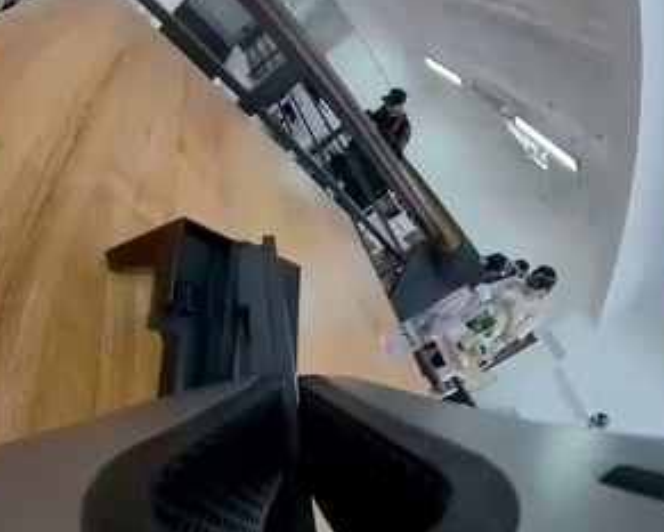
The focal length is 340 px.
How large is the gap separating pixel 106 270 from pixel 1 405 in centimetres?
11.8

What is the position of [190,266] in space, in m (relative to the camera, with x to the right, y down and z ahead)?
(-0.076, 0.001, 0.177)

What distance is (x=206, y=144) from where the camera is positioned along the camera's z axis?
468mm

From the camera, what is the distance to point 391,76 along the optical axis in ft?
19.66

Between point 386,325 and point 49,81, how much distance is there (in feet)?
2.44

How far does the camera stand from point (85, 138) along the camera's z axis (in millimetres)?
247

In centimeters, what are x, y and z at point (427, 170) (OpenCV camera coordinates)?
(171.5, -165.2, 585.7)

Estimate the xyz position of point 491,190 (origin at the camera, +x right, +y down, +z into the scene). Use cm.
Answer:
(255.4, -113.1, 519.6)

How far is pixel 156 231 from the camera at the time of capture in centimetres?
18.7

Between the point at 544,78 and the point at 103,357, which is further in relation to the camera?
the point at 544,78

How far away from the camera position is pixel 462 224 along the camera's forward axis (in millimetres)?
5433

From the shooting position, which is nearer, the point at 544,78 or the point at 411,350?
the point at 411,350

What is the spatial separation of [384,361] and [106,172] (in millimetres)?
551

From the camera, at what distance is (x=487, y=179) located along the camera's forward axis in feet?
17.24

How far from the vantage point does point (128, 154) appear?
0.29 meters

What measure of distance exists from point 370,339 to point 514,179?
5349 millimetres

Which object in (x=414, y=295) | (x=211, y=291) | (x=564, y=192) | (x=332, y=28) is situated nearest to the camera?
(x=211, y=291)

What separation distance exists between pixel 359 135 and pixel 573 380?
4.45 metres

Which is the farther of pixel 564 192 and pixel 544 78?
pixel 564 192

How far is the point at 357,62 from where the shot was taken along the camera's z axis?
583.2 cm

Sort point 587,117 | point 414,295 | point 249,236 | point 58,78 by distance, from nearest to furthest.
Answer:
point 58,78 → point 249,236 → point 414,295 → point 587,117

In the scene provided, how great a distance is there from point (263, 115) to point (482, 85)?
520.6 cm

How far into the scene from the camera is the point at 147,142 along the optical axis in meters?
0.33
